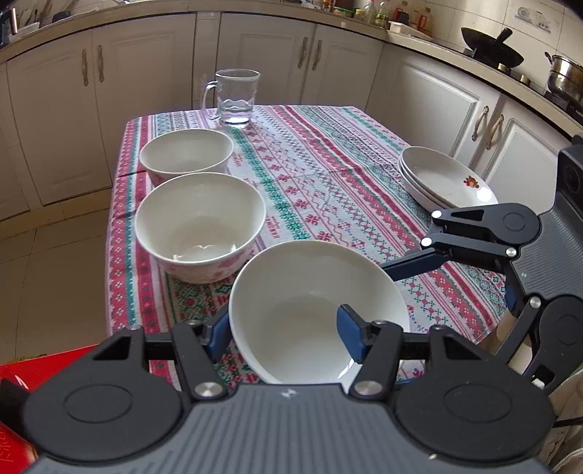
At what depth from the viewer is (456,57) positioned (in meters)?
0.643

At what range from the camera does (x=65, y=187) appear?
2.749 ft

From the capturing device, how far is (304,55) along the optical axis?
908mm

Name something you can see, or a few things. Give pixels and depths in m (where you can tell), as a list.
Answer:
- patterned tablecloth (328, 175): 0.377 m
- glass mug (235, 97)

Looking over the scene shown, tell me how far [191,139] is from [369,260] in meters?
0.270

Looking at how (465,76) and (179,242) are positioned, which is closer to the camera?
(179,242)

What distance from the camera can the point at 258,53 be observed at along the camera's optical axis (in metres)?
0.837

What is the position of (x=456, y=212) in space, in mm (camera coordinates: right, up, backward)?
(120, 24, -167)

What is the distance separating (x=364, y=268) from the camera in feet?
0.577

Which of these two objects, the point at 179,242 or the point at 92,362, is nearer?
the point at 92,362

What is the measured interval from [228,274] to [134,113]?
939 millimetres

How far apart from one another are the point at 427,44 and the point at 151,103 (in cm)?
106.8

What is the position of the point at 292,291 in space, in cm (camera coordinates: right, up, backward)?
(0.2, -3.1, -18.1)

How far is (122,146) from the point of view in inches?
14.69

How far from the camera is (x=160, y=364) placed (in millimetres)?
172

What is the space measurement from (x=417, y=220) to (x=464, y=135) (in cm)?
73.9

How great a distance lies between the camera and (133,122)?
1.429 feet

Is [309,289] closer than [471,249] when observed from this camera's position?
No
